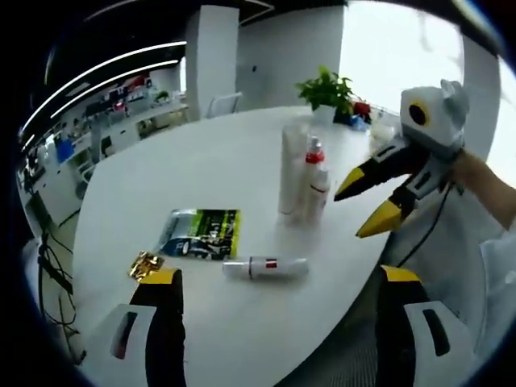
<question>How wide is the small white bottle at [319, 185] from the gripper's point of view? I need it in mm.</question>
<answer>35</answer>
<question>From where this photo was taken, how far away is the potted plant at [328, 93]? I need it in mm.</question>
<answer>827</answer>
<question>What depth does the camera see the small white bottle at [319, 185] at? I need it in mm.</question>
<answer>271</answer>
